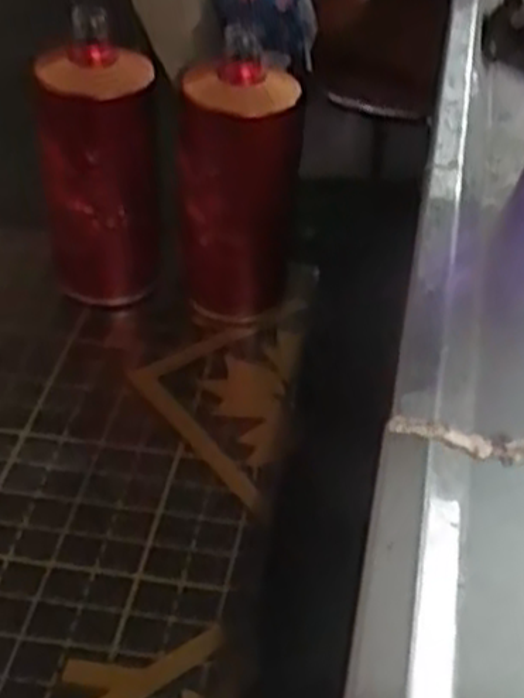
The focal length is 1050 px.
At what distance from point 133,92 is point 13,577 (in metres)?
0.336

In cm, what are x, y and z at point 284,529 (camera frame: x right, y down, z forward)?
(1.4, 11.2, 64.7)

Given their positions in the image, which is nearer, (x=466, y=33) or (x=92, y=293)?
(x=92, y=293)

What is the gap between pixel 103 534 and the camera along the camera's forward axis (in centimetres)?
63.3

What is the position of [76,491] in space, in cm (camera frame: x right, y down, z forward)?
(-11.6, 8.9, 66.1)

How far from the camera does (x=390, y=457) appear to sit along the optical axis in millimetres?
520

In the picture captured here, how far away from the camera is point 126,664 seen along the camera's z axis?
0.568m

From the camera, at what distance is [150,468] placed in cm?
67.8

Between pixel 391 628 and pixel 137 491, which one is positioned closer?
pixel 391 628

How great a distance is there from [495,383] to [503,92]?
15.00 inches

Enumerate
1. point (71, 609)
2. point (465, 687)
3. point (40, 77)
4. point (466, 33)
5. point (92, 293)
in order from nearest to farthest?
point (465, 687) → point (71, 609) → point (40, 77) → point (92, 293) → point (466, 33)

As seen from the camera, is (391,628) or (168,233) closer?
(391,628)

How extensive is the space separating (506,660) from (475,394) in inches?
6.91

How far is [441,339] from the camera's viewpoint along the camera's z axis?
1.952ft

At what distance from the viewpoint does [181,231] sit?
78.1 cm

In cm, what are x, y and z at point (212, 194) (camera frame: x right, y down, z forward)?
(-3.5, -10.9, 75.6)

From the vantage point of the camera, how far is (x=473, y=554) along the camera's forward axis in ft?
1.544

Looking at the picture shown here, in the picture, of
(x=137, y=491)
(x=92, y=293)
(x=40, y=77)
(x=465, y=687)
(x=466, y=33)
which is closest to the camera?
(x=465, y=687)

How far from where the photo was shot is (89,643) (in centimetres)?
57.4

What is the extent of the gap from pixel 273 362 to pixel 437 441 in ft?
0.799

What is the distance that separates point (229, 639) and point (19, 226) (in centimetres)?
38.0

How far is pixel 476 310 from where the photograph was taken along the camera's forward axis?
630 millimetres

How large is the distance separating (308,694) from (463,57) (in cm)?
56.5
